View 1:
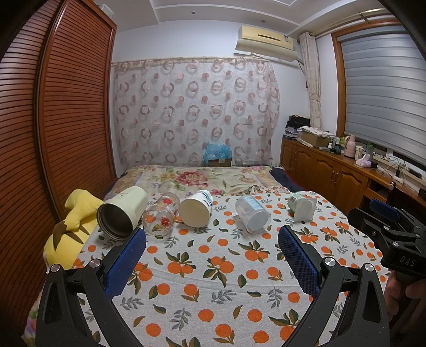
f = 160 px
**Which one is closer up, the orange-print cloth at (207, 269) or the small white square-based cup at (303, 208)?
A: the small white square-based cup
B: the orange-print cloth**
B

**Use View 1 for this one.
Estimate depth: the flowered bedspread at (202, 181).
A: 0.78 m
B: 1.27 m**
B

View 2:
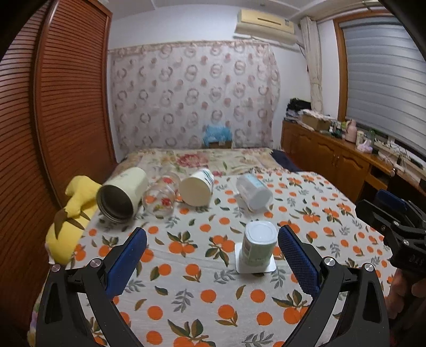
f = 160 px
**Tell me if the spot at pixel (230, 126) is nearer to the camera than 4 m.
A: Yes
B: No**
A

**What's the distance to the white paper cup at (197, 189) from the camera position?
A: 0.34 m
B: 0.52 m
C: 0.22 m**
A

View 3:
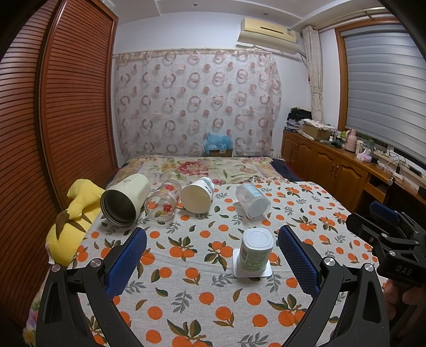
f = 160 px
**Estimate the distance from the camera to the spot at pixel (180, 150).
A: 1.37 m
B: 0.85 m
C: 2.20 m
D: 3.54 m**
C

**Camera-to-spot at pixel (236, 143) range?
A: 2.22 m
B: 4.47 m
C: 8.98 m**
A

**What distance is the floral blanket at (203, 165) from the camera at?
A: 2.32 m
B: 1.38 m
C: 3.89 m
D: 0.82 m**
B

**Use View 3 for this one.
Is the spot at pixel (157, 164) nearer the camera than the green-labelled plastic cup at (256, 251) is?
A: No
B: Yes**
A

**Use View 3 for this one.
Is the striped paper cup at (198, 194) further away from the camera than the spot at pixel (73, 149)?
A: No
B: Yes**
A

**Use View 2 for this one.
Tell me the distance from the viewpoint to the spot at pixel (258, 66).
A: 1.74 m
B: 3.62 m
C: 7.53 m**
A

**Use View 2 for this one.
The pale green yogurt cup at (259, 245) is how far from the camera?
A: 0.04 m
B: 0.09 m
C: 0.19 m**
C

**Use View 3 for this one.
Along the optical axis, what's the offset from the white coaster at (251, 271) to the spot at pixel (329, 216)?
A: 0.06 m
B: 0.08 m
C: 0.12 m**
C

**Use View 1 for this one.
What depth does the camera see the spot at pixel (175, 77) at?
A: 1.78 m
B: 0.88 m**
A

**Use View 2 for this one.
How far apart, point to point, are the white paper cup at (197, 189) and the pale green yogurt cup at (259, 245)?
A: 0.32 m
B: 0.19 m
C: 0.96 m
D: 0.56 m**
B

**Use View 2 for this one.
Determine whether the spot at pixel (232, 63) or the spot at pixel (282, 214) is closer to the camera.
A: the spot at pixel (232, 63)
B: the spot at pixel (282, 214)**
B

